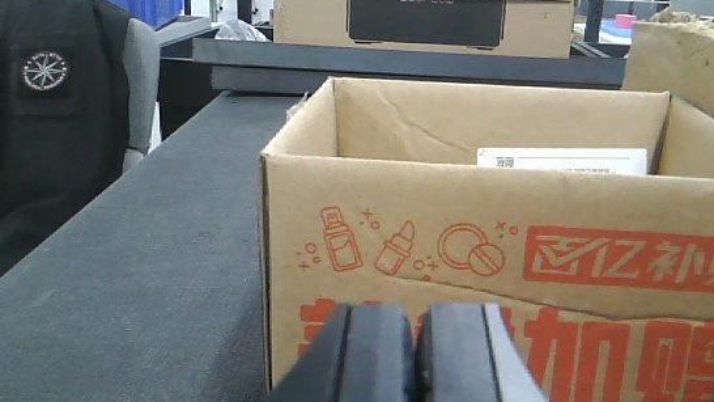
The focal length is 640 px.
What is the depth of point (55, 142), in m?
1.089
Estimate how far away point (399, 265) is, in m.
0.252
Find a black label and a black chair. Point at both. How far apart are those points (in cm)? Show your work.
Black label: pixel (426, 21), depth ~ 101.3 cm
Black chair: pixel (59, 100), depth ~ 108.8 cm
Gap in the image plane ~ 62.3 cm
Depth gap = 108.8 - 101.3 = 7.5 cm
Total distance = sqrt(gap in the image plane**2 + depth gap**2) = sqrt(62.3**2 + 7.5**2) = 62.7 cm
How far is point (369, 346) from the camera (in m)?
0.089
